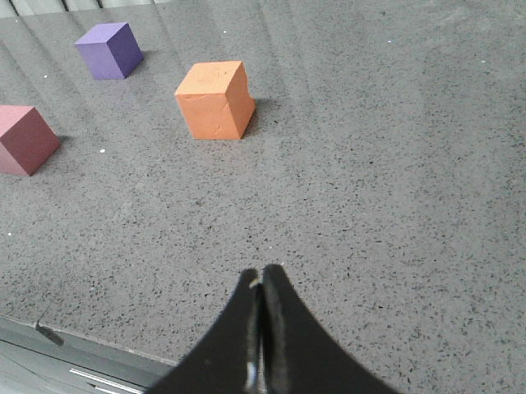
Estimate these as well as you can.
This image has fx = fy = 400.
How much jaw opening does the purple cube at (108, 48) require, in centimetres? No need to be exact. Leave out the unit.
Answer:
8
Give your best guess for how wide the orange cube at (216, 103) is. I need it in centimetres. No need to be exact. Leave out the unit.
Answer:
8
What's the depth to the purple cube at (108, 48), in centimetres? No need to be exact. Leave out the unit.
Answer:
58
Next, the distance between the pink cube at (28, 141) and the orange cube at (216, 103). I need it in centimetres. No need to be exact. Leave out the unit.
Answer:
24
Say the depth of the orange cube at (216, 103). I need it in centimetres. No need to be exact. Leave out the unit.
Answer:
42
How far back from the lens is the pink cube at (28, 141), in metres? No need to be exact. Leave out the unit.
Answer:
0.48
